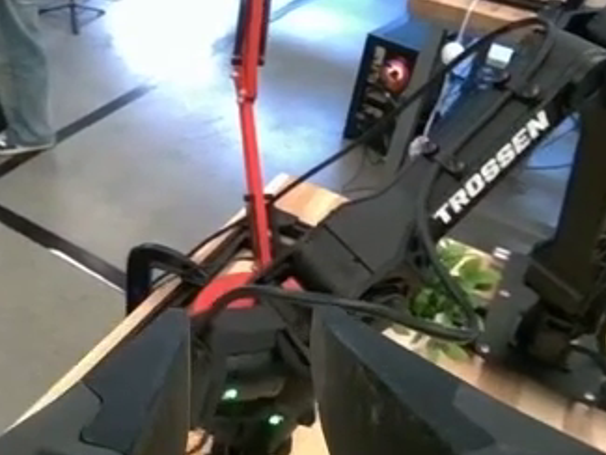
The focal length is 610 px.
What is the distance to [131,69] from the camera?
3.158 metres

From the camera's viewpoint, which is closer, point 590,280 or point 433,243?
point 433,243

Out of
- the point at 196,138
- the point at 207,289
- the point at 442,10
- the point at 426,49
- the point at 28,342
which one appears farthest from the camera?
the point at 196,138

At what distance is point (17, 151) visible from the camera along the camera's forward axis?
2.381 meters

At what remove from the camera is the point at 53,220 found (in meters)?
2.092

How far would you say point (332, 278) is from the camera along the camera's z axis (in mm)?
400

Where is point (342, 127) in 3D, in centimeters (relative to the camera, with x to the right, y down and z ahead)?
(17.7, -48.6, 301.9)

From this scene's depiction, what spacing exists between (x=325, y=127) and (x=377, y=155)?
1.146 feet

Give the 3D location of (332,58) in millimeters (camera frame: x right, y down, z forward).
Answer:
(161, -1000, 3662)

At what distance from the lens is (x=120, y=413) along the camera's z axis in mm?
64

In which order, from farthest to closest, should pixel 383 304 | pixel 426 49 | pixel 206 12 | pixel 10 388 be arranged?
1. pixel 206 12
2. pixel 426 49
3. pixel 10 388
4. pixel 383 304

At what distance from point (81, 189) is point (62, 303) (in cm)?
62.1

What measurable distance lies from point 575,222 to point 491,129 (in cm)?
22.3

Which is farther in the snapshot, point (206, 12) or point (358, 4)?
point (358, 4)

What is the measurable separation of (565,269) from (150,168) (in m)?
2.060

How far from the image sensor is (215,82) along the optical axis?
317.8 cm

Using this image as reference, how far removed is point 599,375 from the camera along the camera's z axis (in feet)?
2.329

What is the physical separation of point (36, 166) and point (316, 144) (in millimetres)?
1256

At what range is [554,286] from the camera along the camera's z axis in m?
0.650

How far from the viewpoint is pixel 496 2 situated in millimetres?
1899

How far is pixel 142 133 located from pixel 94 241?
0.789 m

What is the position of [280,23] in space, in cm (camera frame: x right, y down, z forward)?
(-16.0, -134.5, 401.0)
